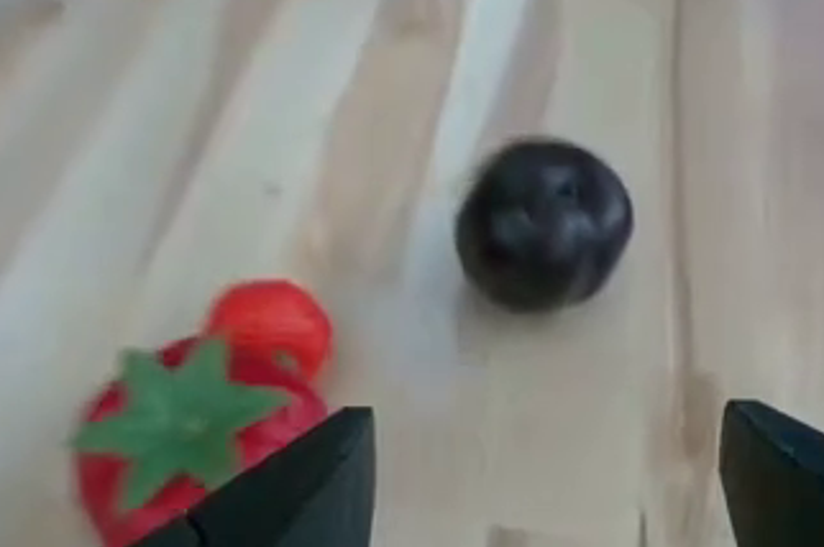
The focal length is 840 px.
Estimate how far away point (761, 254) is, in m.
0.313
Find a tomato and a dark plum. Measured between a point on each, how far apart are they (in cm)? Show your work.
Tomato: at (267, 315), depth: about 24.6 cm
Dark plum: at (546, 215), depth: about 25.5 cm
Offset across the image: about 8.8 cm
Depth offset = 25.5 - 24.6 = 0.9 cm
Distance = sqrt(offset across the image^2 + depth offset^2) = sqrt(8.8^2 + 0.9^2) = 8.8 cm
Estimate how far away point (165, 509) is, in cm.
17.9
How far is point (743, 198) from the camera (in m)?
0.331
